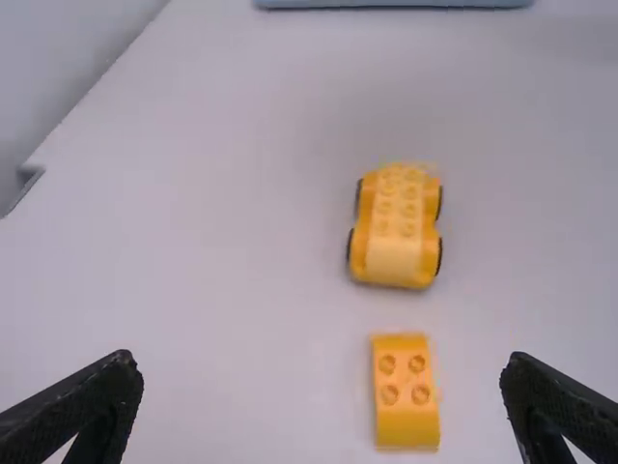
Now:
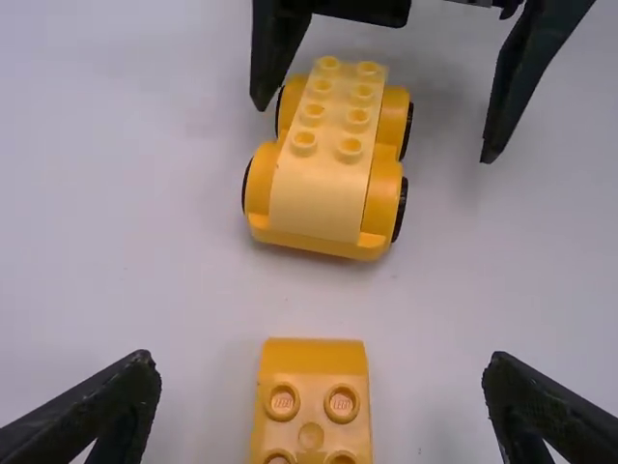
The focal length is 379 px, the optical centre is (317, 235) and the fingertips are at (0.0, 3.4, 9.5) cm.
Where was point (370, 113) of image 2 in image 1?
[417, 204]
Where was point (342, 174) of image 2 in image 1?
[405, 243]
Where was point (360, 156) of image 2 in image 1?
[415, 231]
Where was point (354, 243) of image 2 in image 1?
[414, 279]
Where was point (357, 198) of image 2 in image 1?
[415, 255]
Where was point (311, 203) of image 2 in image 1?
[389, 260]
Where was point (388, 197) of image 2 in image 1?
[432, 251]
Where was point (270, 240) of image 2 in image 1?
[365, 279]
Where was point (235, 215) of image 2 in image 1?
[340, 263]
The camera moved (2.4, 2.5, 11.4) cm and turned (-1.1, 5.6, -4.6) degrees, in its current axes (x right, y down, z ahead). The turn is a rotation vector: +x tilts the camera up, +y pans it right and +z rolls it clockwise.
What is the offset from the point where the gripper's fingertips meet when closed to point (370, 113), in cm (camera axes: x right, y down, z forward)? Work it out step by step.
Match in image 1: (417, 204)
Lens distortion: small
Corrected for the turn = (417, 204) rotated by (1.1, -5.6, 4.6) degrees = (381, 204)
Shift in y = 204 − 113 = 91 px
Pixels from centre = 204 − 235 = -31 px
Depth = (focal length × move down − pixels from centre × move ahead) / shift = (379 × 2.5 − (-31) × 11.4) / 91 = (947.5 − (-353.4)) / 91 = 1300.9 / 91 = 14.3 cm
Right of the camera = (x − centre x) × depth / focal length = (370 − 317) × 14.3 / 379 = 2.0 cm
Down from the camera = (y − centre y) × depth / focal length = (113 − 235) × 14.3 / 379 = -4.6 cm
From the fingertips = (right, down, depth) − fingertips = (2.0, -4.6, 14.3) − (0.0, 3.4, 9.5) = (2.0, -8.0, 4.8) cm
Between the fingers? no
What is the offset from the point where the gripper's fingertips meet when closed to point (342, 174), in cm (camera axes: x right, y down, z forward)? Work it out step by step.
Match in image 1: (405, 243)
Lens distortion: small
Corrected for the turn = (405, 243) rotated by (1.1, -5.6, 4.6) degrees = (366, 241)
Shift in y = 241 − 174 = 67 px
Pixels from centre = 241 − 235 = 6 px
Depth = (focal length × move down − pixels from centre × move ahead) / shift = (379 × 2.5 − 6 × 11.4) / 67 = (947.5 − 68.4) / 67 = 879.1 / 67 = 13.1 cm
Right of the camera = (x − centre x) × depth / focal length = (342 − 317) × 13.1 / 379 = 0.9 cm
Down from the camera = (y − centre y) × depth / focal length = (174 − 235) × 13.1 / 379 = -2.1 cm
From the fingertips = (right, down, depth) − fingertips = (0.9, -2.1, 13.1) − (0.0, 3.4, 9.5) = (0.9, -5.5, 3.6) cm
Between the fingers? no
